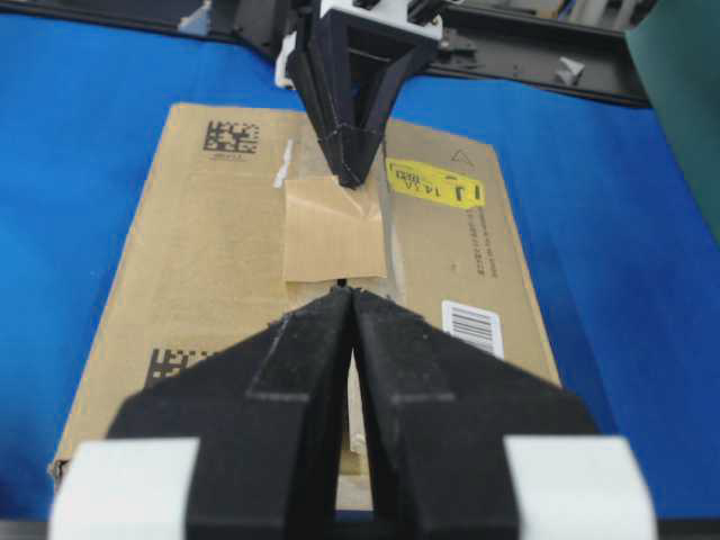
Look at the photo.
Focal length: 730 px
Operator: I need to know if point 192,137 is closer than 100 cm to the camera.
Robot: Yes
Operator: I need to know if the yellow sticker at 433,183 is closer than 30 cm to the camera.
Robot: No
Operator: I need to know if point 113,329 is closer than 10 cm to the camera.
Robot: No
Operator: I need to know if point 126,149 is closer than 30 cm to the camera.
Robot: No
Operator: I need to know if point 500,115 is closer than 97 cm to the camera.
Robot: Yes
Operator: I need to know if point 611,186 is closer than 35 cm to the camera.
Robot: No
